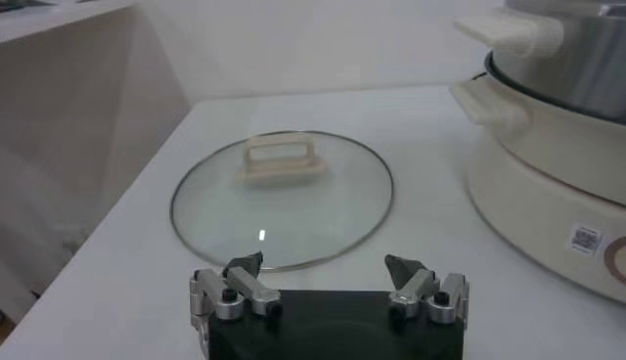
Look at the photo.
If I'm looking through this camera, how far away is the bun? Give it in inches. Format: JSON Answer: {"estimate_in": null}
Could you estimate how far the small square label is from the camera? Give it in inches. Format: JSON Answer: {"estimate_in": 9.4}
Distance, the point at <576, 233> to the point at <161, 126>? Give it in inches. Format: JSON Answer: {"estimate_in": 29.4}
